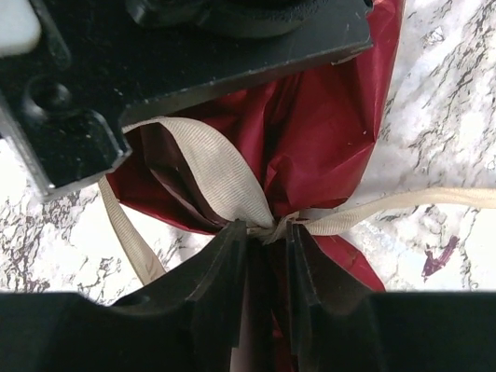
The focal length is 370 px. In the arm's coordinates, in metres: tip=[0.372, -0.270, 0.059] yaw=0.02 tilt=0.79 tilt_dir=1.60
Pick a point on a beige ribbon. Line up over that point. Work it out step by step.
Beige ribbon: pixel (225, 178)
Spot straight below the gripper: (266, 231)
Error right in the picture ≈ -0.016 m
Error up in the picture ≈ 0.021 m
Picture right, in the arm's axes = (cos(yaw), sin(yaw)) = (cos(0.02), sin(0.02)) = (1.000, 0.020)
Picture up, in the arm's axes = (-sin(yaw), cos(yaw)) = (-0.020, 1.000)
Move = error right × picture right + error up × picture up = -0.016 × (1.000, 0.020) + 0.021 × (-0.020, 1.000) = (-0.016, 0.021) m
Goal = tip + move = (0.372, -0.270) + (-0.016, 0.021) = (0.356, -0.249) m
Distance to move = √((-0.016)² + 0.021²) = 0.026 m
Lined up before the move (within 0.02 m)? 0.026 ≥ 0.02, so no
